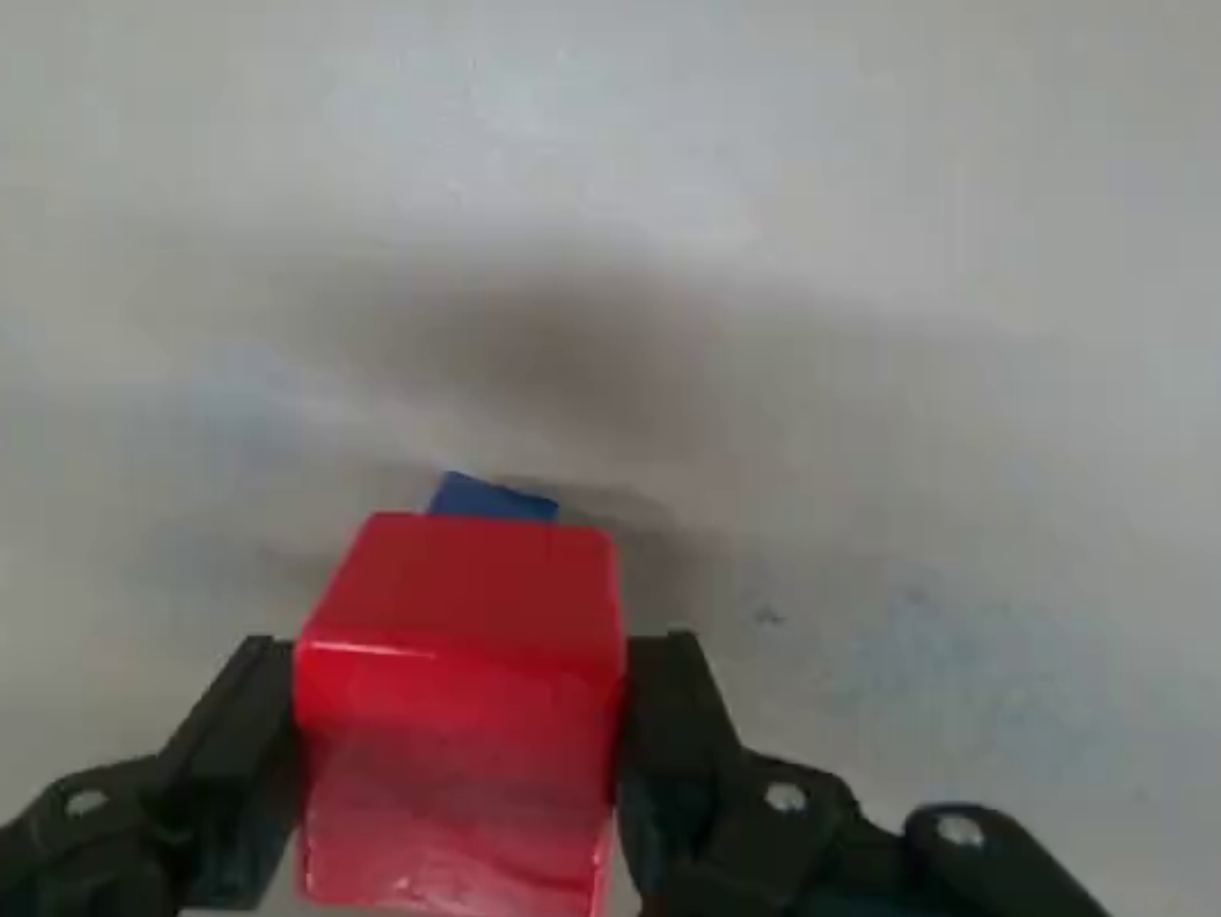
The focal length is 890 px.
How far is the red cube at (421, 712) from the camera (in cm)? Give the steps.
Real size: about 4.3 cm
Edges: (297, 700), (615, 731)
Size in pixels = sqrt((615 - 297)^2 + (731 - 700)^2) = 320 px
Depth = focal length * real size / size in pixels = 890 * 4.3 / 320 = 12.0 cm
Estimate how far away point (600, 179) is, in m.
0.221
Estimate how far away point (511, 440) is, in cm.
23.2
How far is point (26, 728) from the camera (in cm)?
25.2
